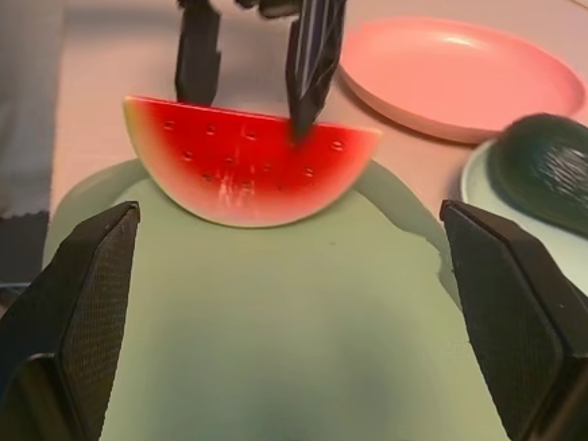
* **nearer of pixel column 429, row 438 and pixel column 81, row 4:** pixel column 429, row 438
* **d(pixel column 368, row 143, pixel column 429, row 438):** 0.134 meters
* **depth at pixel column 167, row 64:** 0.416 meters
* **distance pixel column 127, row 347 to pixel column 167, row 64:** 0.264 meters
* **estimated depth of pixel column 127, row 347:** 0.226 meters
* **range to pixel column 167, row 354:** 0.227 meters
